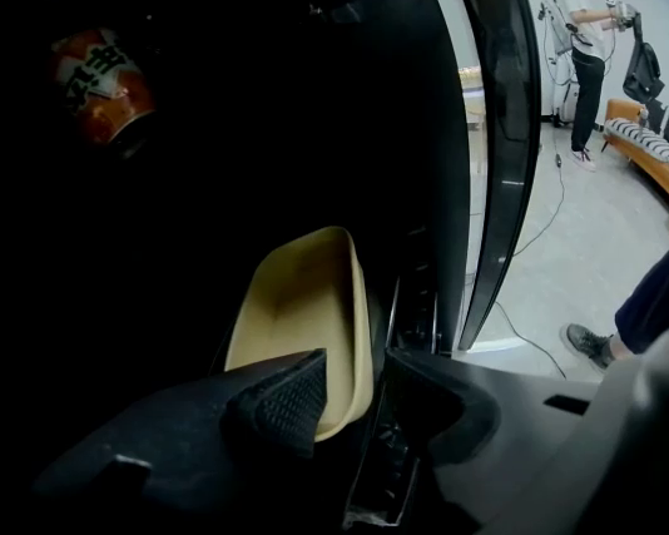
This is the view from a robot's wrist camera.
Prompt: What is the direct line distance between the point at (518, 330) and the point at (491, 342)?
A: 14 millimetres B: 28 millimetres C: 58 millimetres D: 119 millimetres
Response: D: 119 millimetres

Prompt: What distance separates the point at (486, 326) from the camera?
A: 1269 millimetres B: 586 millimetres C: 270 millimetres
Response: B: 586 millimetres

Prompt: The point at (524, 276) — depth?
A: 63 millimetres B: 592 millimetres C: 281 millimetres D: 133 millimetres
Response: B: 592 millimetres

